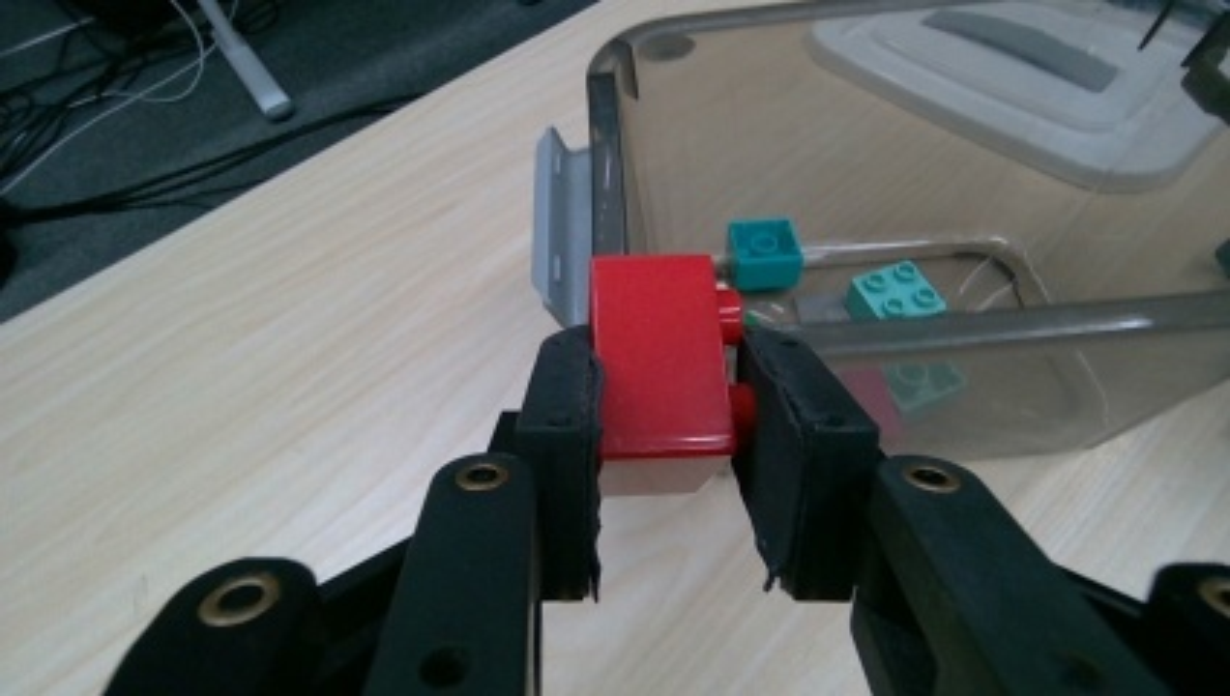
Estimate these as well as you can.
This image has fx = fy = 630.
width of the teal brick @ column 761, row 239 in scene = 36 mm.
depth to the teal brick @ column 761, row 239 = 319 mm.
